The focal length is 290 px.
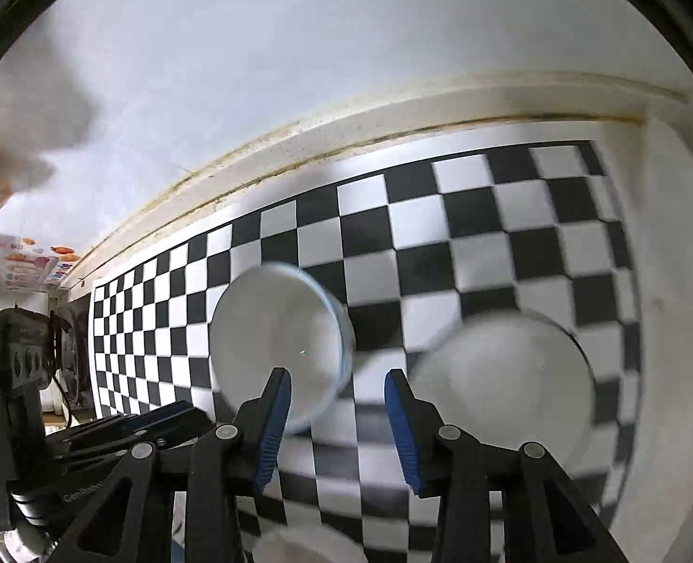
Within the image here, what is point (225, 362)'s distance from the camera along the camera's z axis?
0.207m

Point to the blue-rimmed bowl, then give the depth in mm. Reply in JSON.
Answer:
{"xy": [277, 349], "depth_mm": 248}

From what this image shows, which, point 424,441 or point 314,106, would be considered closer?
point 424,441

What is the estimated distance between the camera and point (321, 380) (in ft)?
0.766

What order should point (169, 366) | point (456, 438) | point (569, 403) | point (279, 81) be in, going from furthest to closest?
point (169, 366) → point (279, 81) → point (569, 403) → point (456, 438)

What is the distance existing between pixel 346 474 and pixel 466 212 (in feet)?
0.784

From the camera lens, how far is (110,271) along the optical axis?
470 mm

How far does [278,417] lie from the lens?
9.0 centimetres

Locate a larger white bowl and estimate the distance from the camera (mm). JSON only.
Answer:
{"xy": [505, 387], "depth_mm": 178}

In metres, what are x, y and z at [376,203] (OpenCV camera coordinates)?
(0.025, -0.066, 0.239)

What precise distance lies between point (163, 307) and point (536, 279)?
0.431 m

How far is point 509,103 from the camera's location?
181mm

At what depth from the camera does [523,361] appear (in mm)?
175

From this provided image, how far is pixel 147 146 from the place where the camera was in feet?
0.718

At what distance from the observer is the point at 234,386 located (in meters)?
0.201

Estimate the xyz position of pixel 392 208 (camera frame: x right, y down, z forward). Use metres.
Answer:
(0.037, -0.060, 0.233)

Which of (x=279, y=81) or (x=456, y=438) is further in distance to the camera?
(x=279, y=81)

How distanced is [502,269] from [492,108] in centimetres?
13.7

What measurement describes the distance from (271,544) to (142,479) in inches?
8.53
